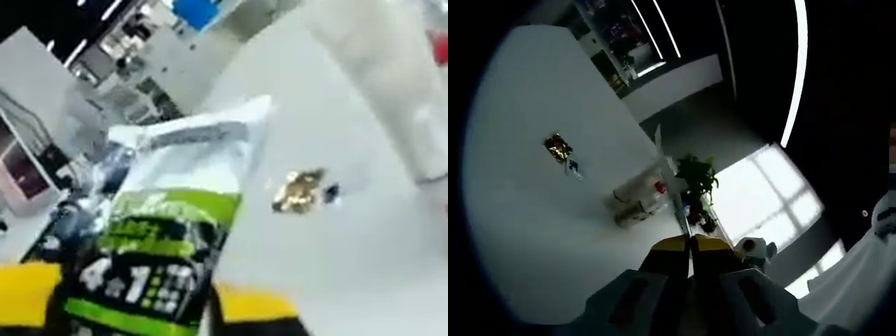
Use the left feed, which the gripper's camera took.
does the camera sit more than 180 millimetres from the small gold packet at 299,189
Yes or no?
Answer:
yes
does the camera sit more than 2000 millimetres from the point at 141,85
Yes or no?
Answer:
yes
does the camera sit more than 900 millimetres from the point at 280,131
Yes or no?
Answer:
no
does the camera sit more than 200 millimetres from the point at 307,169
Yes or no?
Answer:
yes
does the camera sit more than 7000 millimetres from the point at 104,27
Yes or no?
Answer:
no
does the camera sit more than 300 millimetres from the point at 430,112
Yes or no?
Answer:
no
